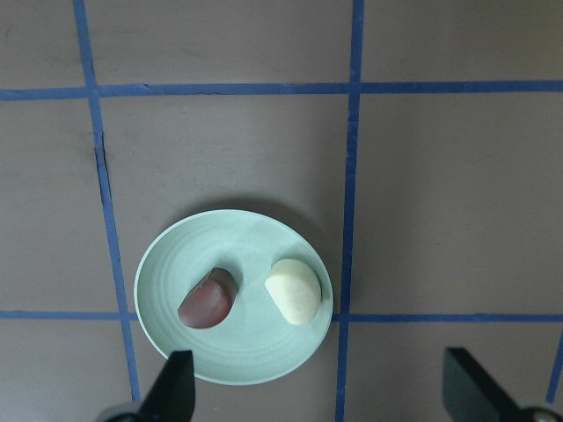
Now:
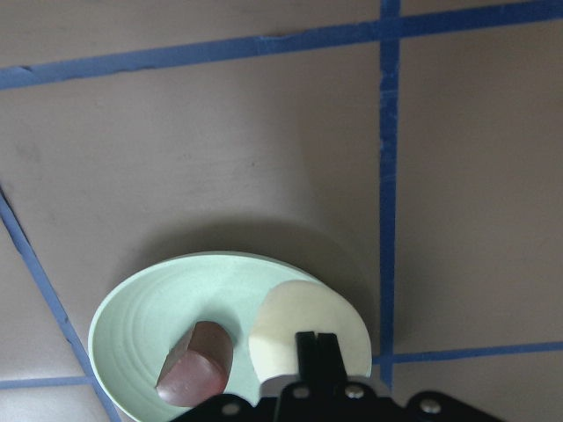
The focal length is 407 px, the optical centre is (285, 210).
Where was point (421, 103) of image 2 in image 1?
[371, 132]
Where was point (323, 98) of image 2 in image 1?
[315, 122]
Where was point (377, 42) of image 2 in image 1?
[347, 94]
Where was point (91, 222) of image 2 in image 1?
[157, 187]
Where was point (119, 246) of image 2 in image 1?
[171, 206]
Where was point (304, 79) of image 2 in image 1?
[305, 110]
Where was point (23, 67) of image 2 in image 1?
[144, 84]
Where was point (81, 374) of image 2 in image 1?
[116, 310]
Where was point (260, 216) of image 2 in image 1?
[268, 195]
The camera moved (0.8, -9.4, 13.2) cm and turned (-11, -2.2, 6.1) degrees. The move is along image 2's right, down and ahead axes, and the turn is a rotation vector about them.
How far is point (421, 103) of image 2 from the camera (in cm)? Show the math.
In image 1: (371, 132)
Lens distortion: small
Corrected for the turn = (371, 132) rotated by (11, 2.2, -6.1) degrees = (379, 35)
Disparity in y = 35 - 103 = -68 px
Pixels from centre = 35 - 210 = -175 px
Depth = (focal length * move down - pixels from centre * move ahead) / disparity = (407 * (-9.4) - (-175) * 13.2) / (-68) = (-3825.8 - (-2310)) / (-68) = -1515.8 / (-68) = 22.3 cm
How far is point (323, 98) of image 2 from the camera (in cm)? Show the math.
In image 1: (315, 122)
Lens distortion: small
Corrected for the turn = (315, 122) rotated by (11, 2.2, -6.1) degrees = (319, 31)
Disparity in y = 31 - 98 = -67 px
Pixels from centre = 31 - 210 = -179 px
Depth = (focal length * move down - pixels from centre * move ahead) / disparity = (407 * (-9.4) - (-179) * 13.2) / (-67) = (-3825.8 - (-2362.8)) / (-67) = -1463 / (-67) = 21.8 cm
